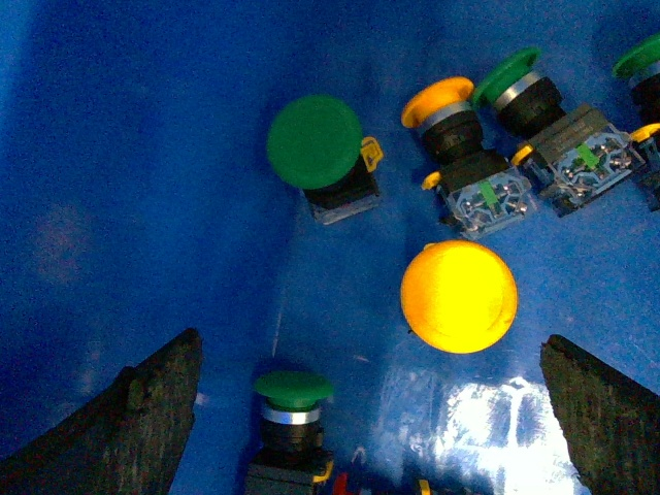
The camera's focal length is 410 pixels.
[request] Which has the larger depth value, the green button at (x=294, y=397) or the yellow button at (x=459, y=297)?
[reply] the green button
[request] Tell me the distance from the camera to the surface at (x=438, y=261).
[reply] 5.6 inches
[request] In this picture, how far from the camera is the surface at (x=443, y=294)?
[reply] 5.5 inches
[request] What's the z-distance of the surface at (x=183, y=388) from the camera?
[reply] 3.4 inches
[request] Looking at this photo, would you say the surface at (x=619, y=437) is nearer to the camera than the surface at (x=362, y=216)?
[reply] yep
